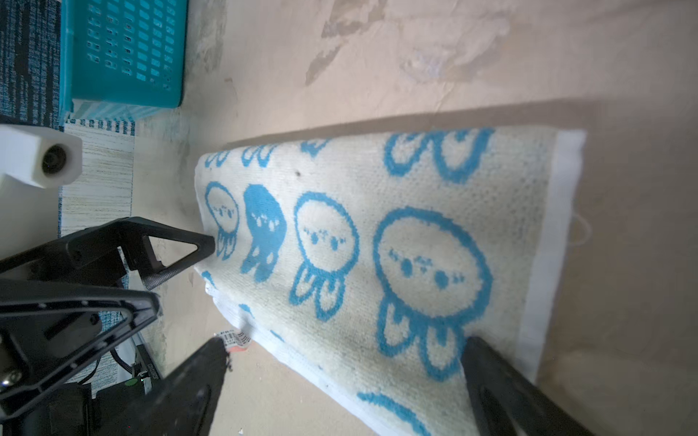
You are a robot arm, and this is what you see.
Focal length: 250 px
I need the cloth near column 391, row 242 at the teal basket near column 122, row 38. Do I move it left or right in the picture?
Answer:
left
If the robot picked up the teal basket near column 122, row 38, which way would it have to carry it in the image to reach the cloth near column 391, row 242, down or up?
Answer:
down
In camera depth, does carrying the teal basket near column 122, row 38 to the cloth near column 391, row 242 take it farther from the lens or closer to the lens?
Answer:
closer
